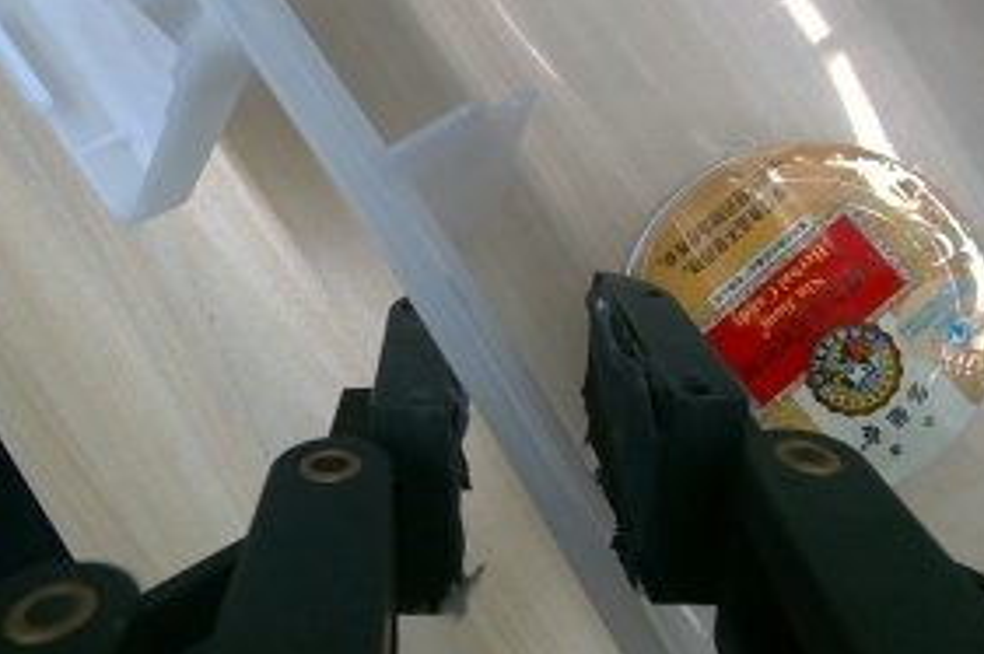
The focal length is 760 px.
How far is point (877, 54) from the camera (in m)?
0.170
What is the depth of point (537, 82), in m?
0.173
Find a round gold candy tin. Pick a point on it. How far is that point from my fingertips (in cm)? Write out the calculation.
Where the fingertips would meet: at (517, 341), depth ≈ 11.2 cm
Round gold candy tin: at (810, 253), depth ≈ 14.4 cm
Forward = object depth − fingertip depth = 14.4 − 11.2 = 3.2 cm
Right of the fingertips ≈ 5.8 cm
Down from the fingertips ≈ -1.5 cm
Straight-line distance = √(forward² + right² + down²) = √(3.2² + 5.8² + (-1.5)²) = 6.8 cm
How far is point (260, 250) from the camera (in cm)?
17.5
